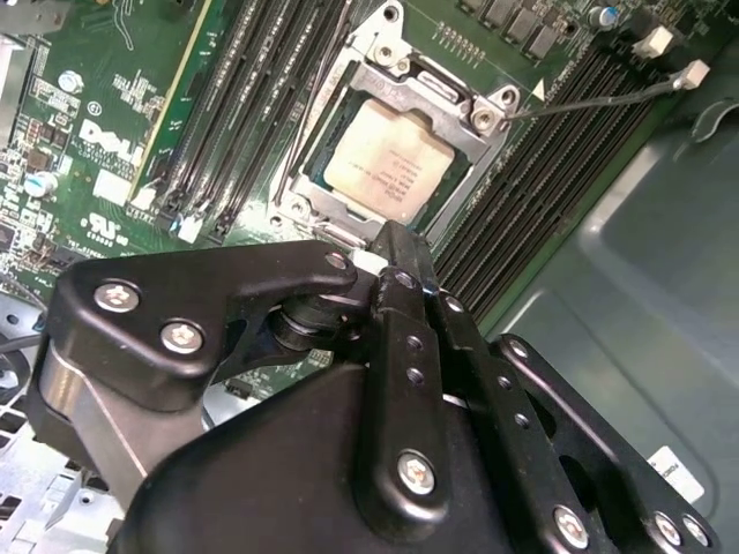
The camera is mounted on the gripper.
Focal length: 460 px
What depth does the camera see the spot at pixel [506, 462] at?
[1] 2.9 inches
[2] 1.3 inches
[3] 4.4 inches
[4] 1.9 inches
[1] 2.9 inches
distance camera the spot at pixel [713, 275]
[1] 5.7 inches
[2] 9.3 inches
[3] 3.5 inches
[1] 5.7 inches
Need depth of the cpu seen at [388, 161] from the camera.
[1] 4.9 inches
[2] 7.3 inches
[2] 7.3 inches
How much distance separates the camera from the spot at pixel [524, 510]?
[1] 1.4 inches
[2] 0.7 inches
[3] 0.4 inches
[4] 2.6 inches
[4] 2.6 inches
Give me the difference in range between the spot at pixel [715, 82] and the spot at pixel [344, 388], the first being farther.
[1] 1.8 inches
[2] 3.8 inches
[2] 3.8 inches
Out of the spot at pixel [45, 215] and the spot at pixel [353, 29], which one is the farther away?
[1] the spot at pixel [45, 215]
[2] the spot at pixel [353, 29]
[1] the spot at pixel [45, 215]
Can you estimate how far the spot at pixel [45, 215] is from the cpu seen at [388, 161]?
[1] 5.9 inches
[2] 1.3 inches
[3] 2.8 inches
[1] 5.9 inches
